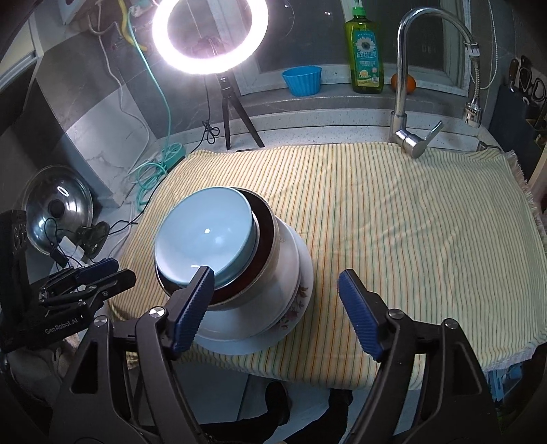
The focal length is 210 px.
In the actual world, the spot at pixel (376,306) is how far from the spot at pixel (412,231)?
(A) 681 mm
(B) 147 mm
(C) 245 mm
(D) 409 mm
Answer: C
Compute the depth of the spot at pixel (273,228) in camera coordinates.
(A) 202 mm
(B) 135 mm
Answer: A
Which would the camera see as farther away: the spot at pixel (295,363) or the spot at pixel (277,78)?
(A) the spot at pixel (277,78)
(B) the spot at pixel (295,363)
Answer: A
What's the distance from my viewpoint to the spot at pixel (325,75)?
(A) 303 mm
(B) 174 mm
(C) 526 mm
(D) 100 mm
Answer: C
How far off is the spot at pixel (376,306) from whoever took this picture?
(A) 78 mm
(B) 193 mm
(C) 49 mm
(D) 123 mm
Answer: A
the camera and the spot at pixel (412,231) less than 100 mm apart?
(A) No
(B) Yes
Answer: A
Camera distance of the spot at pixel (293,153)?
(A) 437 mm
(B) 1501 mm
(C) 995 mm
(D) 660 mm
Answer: A
